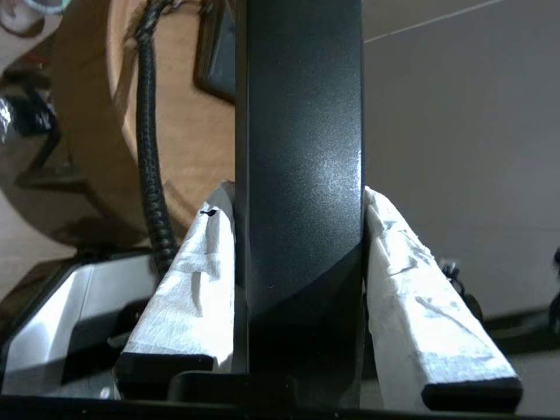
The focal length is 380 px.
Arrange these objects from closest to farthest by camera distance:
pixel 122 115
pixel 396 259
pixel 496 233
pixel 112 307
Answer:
pixel 396 259
pixel 122 115
pixel 112 307
pixel 496 233

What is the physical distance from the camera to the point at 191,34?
40.8 cm

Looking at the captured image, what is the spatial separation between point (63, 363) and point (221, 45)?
574 mm

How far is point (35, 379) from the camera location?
1.922 feet

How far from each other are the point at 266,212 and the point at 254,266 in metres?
0.01

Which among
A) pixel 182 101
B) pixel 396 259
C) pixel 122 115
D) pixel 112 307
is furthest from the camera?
pixel 112 307

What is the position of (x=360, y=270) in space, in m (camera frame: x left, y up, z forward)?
(-0.020, -0.015, 0.093)

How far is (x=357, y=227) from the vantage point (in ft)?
0.30

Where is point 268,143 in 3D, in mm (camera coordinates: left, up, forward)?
(3, 16, 90)

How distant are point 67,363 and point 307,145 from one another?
0.70 metres

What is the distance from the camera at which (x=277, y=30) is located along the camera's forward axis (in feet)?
0.30

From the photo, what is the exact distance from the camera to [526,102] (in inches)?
32.89

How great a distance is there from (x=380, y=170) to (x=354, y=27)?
1.01 meters

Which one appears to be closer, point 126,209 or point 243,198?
point 243,198

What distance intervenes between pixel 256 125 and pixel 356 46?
0.103ft

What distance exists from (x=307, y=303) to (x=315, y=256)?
0.01 m

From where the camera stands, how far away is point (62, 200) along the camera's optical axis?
0.85m

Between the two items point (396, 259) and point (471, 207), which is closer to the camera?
point (396, 259)

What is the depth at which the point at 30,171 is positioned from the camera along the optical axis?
0.78 meters

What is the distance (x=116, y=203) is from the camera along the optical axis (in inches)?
18.19

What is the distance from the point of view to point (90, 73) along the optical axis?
36.6 centimetres

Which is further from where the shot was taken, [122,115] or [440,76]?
[440,76]

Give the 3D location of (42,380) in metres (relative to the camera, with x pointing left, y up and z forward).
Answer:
(0.385, -0.277, 0.592)
